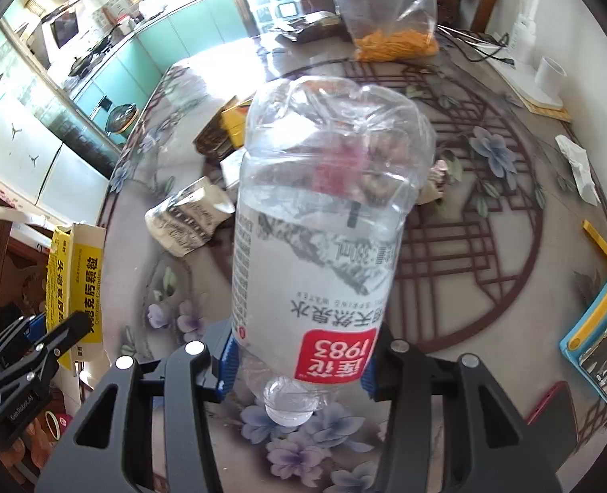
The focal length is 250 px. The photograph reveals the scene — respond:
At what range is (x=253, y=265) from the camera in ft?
0.223

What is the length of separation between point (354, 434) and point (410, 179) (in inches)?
8.17

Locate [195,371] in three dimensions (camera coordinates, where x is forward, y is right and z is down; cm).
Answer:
(6.8, -3.5, 4.2)

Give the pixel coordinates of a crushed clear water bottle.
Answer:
[323, 226]

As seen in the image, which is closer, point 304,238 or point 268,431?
point 304,238

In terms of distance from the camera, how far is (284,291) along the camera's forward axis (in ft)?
0.212

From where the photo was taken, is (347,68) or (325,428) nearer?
(325,428)

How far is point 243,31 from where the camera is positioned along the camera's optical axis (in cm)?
163.4

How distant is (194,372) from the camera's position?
0.066 meters

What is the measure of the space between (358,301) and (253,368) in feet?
0.195

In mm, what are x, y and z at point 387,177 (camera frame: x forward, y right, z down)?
(61, 23, -18)

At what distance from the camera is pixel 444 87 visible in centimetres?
26.8

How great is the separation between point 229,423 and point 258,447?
0.037m

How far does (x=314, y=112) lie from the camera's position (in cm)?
6.0

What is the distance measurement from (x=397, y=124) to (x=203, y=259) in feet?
0.755

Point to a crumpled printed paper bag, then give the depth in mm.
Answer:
(189, 219), 217 mm

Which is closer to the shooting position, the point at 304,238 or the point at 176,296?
the point at 304,238

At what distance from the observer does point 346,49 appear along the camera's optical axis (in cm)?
33.5

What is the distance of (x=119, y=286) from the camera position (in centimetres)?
25.7
